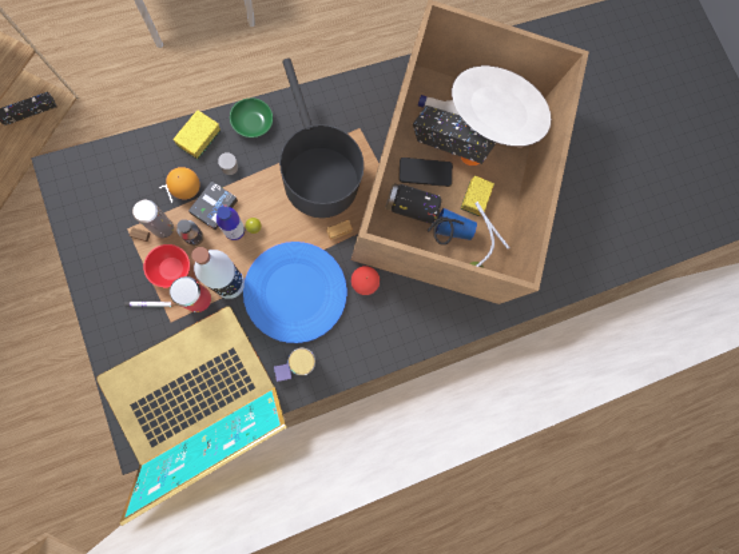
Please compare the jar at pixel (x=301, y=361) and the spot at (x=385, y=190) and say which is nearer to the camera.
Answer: jar at pixel (x=301, y=361)
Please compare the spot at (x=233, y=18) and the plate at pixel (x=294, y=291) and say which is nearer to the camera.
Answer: plate at pixel (x=294, y=291)
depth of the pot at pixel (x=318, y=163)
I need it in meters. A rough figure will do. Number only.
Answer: 1.2
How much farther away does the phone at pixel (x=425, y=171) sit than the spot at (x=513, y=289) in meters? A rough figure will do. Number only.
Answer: 0.2
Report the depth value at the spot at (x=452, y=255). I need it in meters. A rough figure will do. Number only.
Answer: 1.2
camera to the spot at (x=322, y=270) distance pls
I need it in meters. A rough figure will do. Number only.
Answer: 1.2
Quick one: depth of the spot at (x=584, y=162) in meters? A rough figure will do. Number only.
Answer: 1.3
